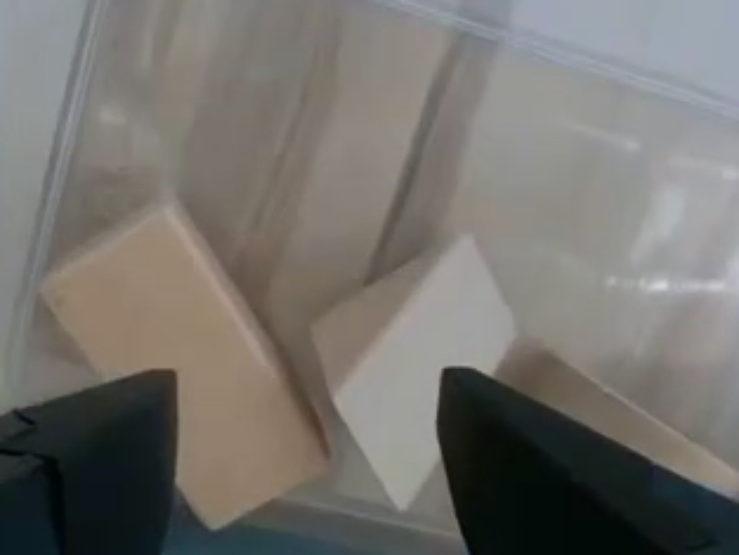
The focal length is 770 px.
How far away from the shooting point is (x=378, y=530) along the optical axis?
20.0cm

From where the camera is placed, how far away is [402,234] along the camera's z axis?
0.183 m

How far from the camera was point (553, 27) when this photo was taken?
7.11 inches

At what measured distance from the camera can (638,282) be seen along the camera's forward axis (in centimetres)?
20.1

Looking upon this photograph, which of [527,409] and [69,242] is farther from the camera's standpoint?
[69,242]

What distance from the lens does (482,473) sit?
9.3 centimetres

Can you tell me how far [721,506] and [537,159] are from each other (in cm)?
12.5

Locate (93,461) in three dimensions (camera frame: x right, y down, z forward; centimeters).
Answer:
(-2.7, 1.8, 7.0)

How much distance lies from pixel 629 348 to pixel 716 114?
0.195 ft

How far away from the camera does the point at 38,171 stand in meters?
0.159

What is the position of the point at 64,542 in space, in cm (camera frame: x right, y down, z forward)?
(-2.5, 2.2, 6.0)

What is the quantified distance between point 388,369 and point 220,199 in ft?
0.174

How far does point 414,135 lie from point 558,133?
34mm

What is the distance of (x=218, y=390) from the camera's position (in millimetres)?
155

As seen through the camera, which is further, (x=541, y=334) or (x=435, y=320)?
(x=541, y=334)

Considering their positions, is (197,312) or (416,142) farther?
(416,142)

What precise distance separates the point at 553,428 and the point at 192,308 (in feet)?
0.274

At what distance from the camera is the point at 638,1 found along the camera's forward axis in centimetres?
18.4

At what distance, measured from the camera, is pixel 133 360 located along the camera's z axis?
0.492ft

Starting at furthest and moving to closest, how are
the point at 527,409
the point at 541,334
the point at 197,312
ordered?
the point at 541,334, the point at 197,312, the point at 527,409

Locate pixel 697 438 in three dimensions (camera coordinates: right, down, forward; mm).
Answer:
(84, 42, 216)

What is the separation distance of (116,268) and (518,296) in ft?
0.321

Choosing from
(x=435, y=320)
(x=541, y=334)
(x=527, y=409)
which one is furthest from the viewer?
(x=541, y=334)
